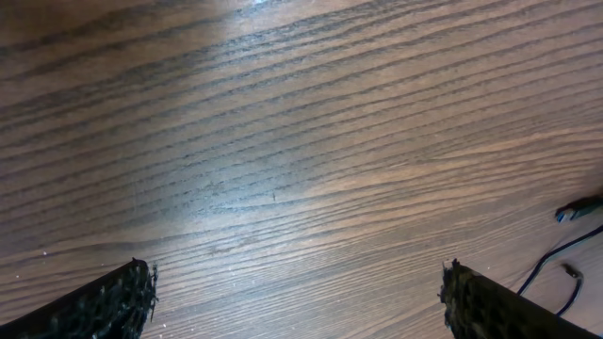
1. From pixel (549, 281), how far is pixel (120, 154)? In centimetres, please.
44.7 cm.
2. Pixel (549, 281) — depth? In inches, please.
13.8 in.
